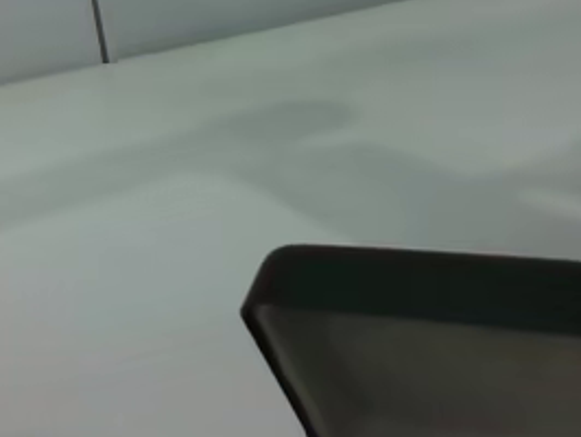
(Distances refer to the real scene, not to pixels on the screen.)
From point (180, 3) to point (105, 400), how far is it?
1.375ft

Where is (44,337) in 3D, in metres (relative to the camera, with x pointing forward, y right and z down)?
(0.446, -0.082, 0.040)

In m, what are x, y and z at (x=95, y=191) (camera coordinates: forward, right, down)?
(0.576, -0.085, -0.012)

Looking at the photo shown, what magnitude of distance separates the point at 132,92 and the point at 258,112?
0.093 m

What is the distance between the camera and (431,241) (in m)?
0.479

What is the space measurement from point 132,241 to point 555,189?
0.539 feet

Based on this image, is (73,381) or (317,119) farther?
(317,119)

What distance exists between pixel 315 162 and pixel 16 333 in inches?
6.78

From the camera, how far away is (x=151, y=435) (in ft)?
1.236

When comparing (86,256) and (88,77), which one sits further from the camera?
(88,77)

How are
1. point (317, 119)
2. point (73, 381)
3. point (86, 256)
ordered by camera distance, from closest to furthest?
point (73, 381) → point (86, 256) → point (317, 119)

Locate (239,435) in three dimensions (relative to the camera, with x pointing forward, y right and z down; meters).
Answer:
(0.370, -0.014, 0.059)

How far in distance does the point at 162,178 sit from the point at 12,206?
0.218 feet

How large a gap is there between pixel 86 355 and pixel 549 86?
294 millimetres

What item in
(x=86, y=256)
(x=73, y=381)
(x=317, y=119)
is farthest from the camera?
(x=317, y=119)

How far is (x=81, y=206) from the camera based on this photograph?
561 mm

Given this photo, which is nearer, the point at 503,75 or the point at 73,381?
the point at 73,381

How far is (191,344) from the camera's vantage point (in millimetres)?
427

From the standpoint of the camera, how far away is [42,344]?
0.441 meters

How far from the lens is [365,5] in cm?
81.9

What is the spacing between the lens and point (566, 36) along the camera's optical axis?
70.3cm

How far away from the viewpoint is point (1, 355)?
1.437 ft

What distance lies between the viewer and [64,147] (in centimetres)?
63.7
